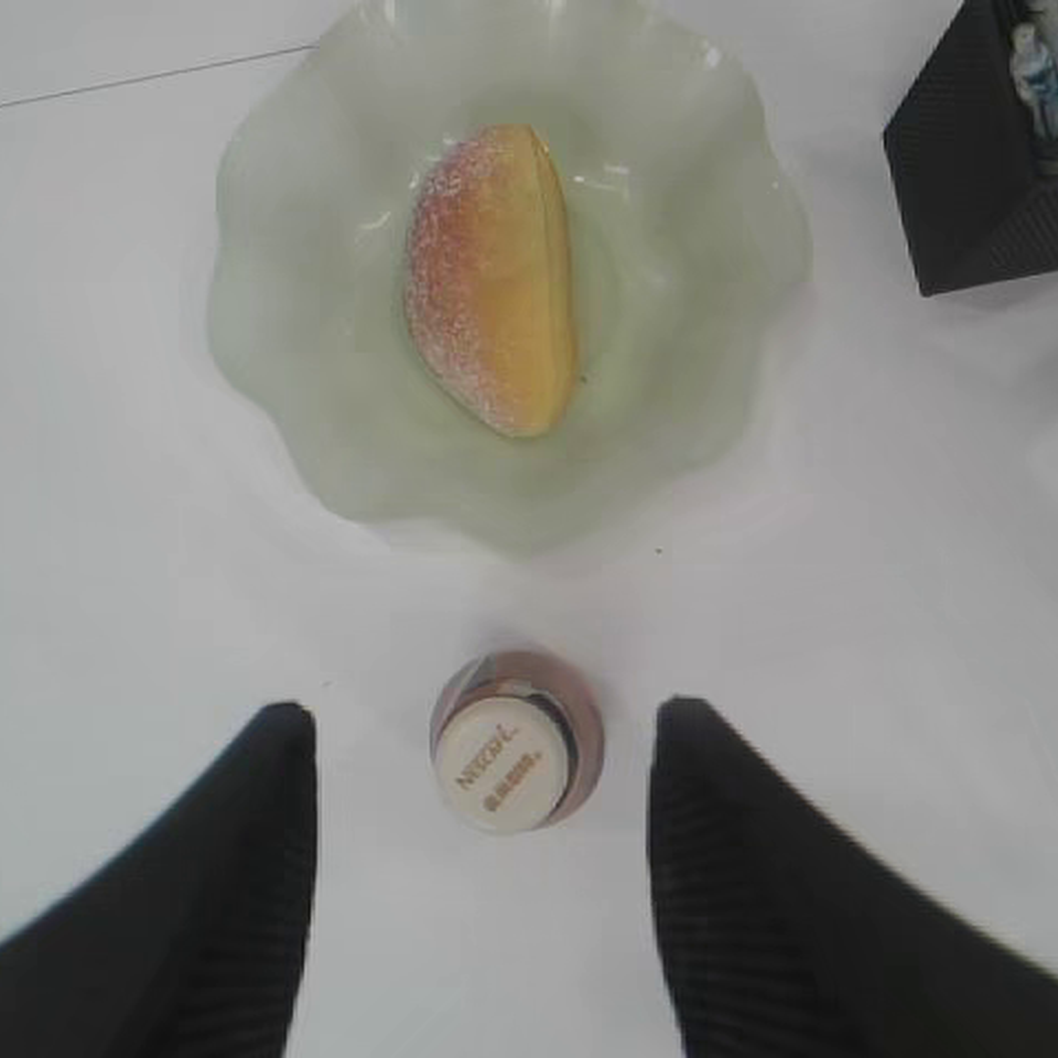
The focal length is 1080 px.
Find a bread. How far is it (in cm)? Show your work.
Location: (488, 241)
Endpoints: (477, 136), (498, 431)
Apparent span = sqrt((498 - 477)**2 + (431 - 136)**2) = 296 px
Physical span ~ 10.9 cm
Depth = focal length * physical span / apparent span = 1080 * 10.9 / 296 = 39.8 cm
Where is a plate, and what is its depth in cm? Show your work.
Location: (688, 221)
Endpoints: (217, 274), (803, 274)
Apparent span = 803 - 217 = 586 px
Physical span ~ 21.4 cm
Depth = focal length * physical span / apparent span = 1080 * 21.4 / 586 = 39.4 cm
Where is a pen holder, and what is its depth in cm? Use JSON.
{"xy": [981, 219], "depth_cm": 37.0}
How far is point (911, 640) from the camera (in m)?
0.414
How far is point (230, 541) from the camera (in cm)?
44.6
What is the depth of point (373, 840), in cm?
42.2
